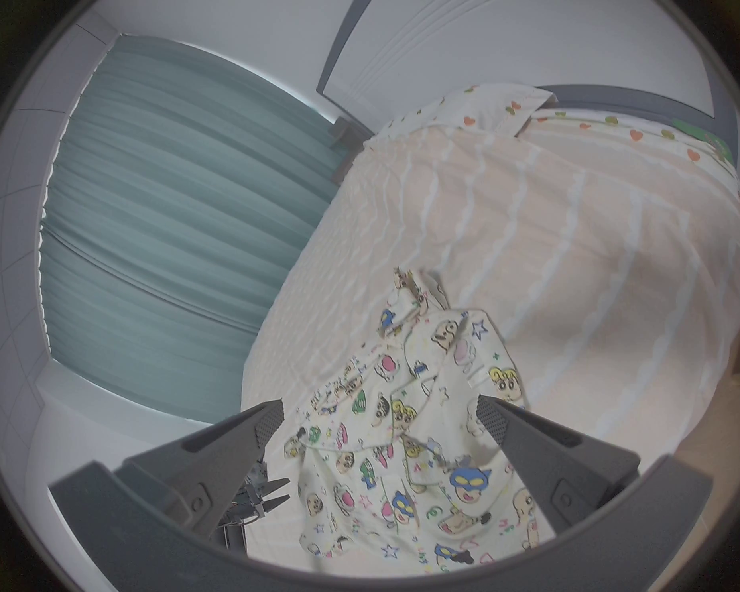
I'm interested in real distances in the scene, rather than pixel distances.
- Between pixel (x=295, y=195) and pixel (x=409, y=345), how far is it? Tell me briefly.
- Estimated: 1446 millimetres.
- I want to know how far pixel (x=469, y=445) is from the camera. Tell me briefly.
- Roughly 184 millimetres.
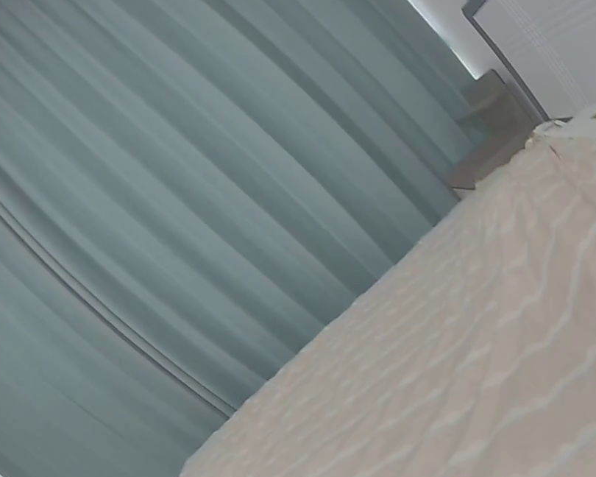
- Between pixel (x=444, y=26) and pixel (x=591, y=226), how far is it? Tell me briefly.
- Estimated: 1206 millimetres.
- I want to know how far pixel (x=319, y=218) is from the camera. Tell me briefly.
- Roughly 1514 millimetres.
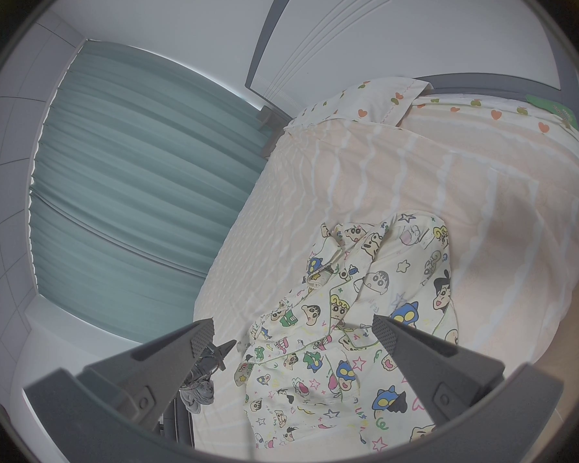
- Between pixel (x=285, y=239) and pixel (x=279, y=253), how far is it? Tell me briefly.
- Estimated: 51 millimetres.
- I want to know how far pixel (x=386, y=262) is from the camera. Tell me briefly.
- Roughly 247 millimetres.
